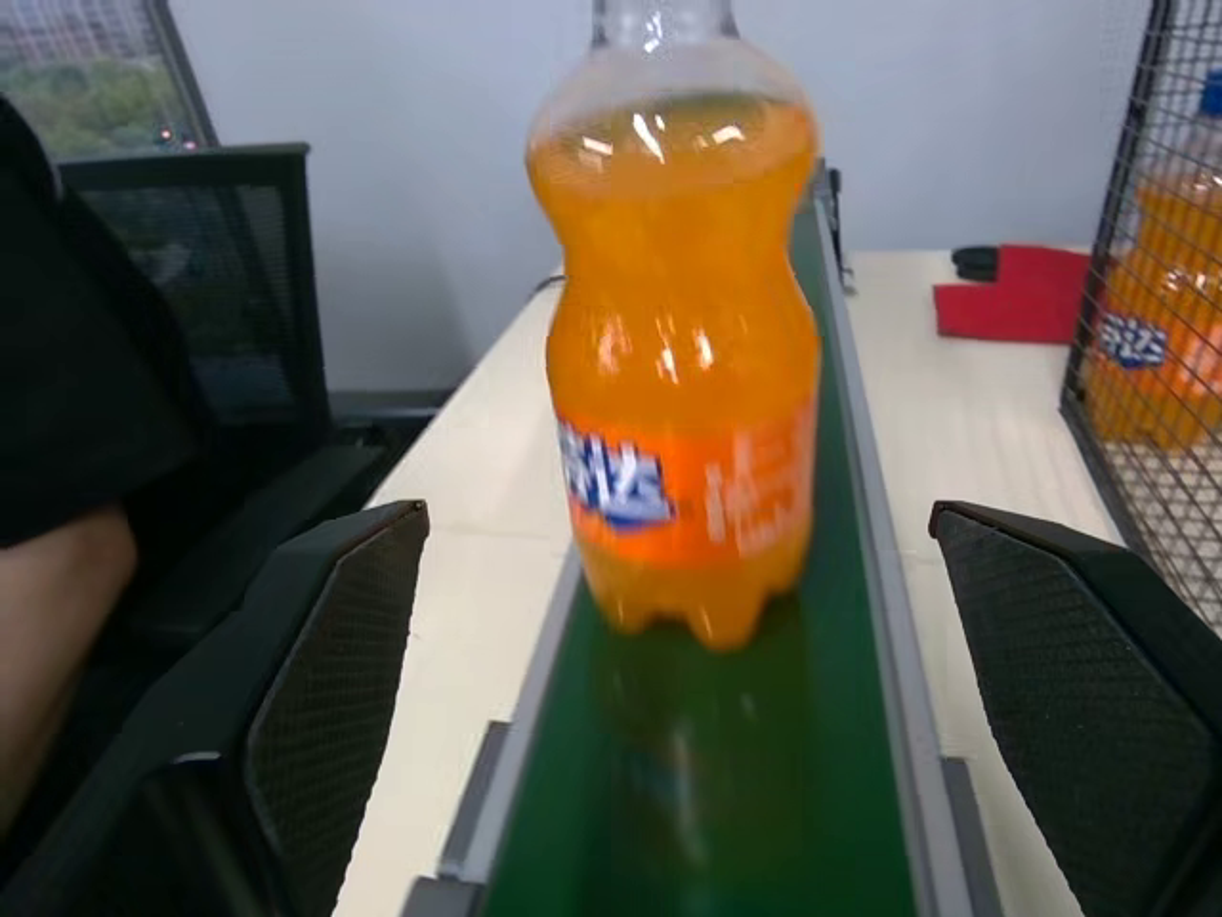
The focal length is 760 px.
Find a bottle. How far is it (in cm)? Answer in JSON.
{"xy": [673, 153], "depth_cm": 14.1}
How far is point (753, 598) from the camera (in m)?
0.18
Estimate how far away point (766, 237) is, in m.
0.16
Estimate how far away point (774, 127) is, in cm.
14.7
